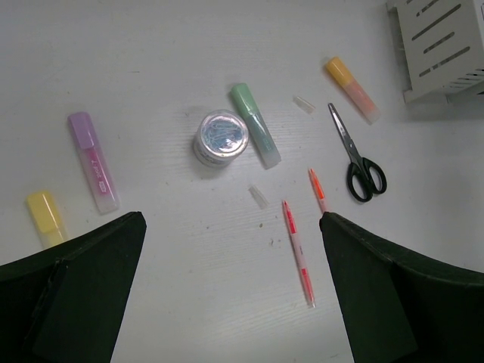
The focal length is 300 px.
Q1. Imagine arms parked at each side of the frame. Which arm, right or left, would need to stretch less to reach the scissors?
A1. right

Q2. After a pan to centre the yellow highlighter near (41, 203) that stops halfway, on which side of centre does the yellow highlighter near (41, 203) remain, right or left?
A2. left

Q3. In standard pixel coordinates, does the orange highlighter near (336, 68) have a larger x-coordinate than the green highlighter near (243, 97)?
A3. yes

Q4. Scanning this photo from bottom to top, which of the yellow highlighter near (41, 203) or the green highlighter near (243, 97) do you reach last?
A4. the green highlighter

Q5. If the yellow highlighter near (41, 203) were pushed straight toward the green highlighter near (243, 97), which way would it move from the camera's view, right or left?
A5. right

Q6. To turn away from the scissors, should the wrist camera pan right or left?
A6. left

